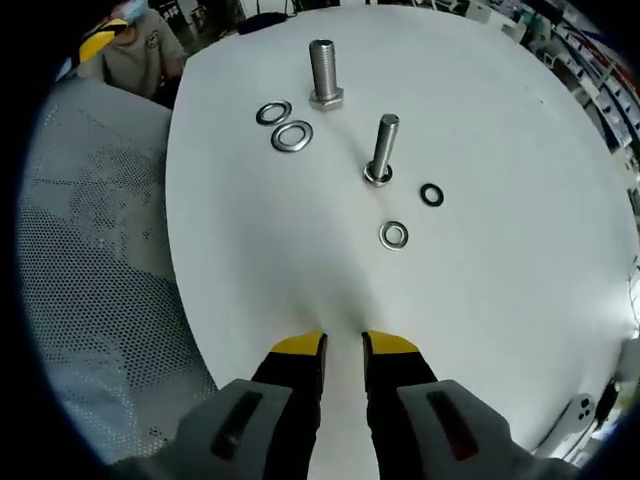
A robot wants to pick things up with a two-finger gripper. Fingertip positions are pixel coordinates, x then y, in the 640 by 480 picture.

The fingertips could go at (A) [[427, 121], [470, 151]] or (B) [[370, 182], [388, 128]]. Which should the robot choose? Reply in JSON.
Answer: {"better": "B", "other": "misses"}

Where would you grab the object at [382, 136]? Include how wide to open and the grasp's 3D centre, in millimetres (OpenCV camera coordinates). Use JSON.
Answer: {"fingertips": [[352, 157], [410, 148]], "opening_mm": 38, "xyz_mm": [27, -53, 118]}

